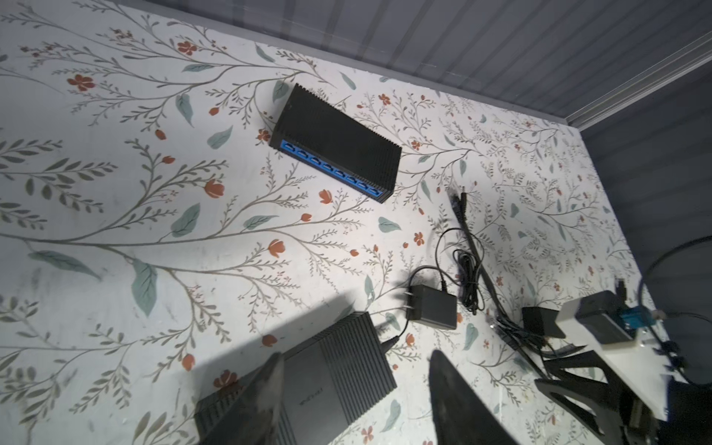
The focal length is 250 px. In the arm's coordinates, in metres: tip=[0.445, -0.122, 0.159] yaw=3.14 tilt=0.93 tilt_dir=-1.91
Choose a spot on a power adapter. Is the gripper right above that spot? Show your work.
Power adapter: pixel (434, 305)
Spot straight below the gripper: (292, 350)
Offset right in the picture ~ 0.145 m
Offset up in the picture ~ 0.036 m
Picture right, in the arm's axes = (cos(yaw), sin(yaw)) = (cos(3.14), sin(3.14)) = (-1.000, 0.002)
Picture up, in the arm's axes = (-sin(yaw), cos(yaw)) = (-0.002, -1.000)
Move = offset right * picture right + offset up * picture up = 0.145 * (-1.000, 0.002) + 0.036 * (-0.002, -1.000) = (-0.145, -0.036) m
New position = tip + move = (0.445, -0.122) + (-0.145, -0.036) = (0.300, -0.158) m
Distance to move = sqrt((-0.145)**2 + (-0.036)**2) = 0.149 m
Lined up (within 0.02 m)? 0.149 >= 0.02, so no
